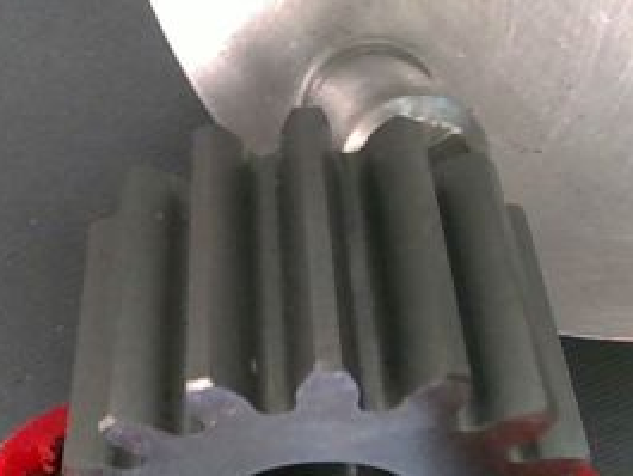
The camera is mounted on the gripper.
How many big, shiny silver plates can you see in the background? There is one big, shiny silver plate in the background.
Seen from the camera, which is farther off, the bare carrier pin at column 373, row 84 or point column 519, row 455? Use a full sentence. Between the bare carrier pin at column 373, row 84 and point column 519, row 455, the object deeper in the scene is the bare carrier pin at column 373, row 84.
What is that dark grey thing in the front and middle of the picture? It is a metal gear with thick, straight teeth.
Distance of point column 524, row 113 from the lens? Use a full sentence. The distance between the lens and point column 524, row 113 is 11.3 cm.
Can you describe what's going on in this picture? A dark grey toothed gear fills the front of the view, with bits of red showing near the bottom corners. Behind it is a large, shiny silver metal plate with a rounded edge and a short round part standing out from it, all against a dark surface.
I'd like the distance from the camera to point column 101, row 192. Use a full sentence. Measured from the camera, point column 101, row 192 is 11.6 cm away.
